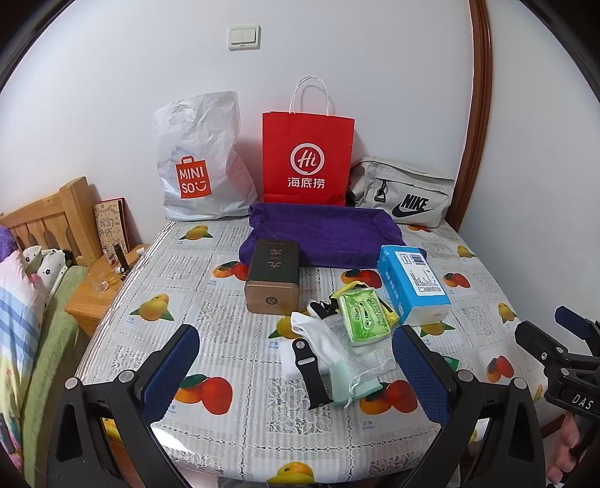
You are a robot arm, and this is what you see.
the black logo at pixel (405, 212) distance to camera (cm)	60.1
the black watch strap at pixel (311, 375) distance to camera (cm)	25.2
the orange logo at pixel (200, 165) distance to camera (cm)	45.2
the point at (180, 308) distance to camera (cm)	34.6
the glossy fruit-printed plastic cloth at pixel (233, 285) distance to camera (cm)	40.1
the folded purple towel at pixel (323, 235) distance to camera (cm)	54.5
